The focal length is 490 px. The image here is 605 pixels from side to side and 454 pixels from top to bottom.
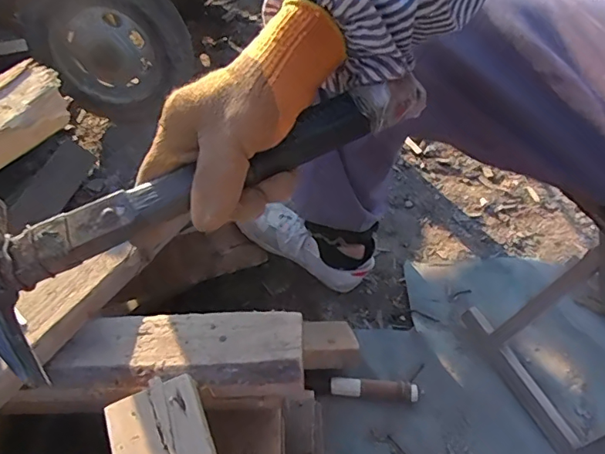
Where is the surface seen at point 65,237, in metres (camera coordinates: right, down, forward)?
(-0.151, 0.007, 0.303)

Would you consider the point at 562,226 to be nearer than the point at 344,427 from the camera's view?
No

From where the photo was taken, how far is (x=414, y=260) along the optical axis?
0.930m

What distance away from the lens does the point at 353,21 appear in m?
0.322

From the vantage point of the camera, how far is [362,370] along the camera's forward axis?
0.795 meters

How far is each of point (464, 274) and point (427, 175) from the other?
0.255 m

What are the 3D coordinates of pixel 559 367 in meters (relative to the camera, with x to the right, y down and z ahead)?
(0.398, 0.218, 0.780)

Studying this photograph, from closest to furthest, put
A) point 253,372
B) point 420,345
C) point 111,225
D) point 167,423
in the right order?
point 111,225
point 167,423
point 253,372
point 420,345

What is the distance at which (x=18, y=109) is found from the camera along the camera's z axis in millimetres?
471

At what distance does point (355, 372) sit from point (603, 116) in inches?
20.78

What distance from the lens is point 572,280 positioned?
68.7 centimetres

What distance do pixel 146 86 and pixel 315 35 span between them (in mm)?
1067

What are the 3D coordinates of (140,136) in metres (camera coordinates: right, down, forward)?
(-0.421, -0.235, 1.243)

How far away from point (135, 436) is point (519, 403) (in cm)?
57.9

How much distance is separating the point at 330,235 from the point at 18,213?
687 mm

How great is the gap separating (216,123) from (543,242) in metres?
0.811

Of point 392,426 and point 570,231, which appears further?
point 570,231

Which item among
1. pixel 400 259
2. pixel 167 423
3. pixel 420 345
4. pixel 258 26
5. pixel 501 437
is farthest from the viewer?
pixel 258 26

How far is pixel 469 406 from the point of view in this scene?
75.8 cm

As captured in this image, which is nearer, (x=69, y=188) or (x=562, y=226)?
(x=562, y=226)

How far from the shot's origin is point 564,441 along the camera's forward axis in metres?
0.711

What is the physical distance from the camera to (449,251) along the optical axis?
36.83 inches

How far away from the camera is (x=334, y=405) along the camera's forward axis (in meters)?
0.757
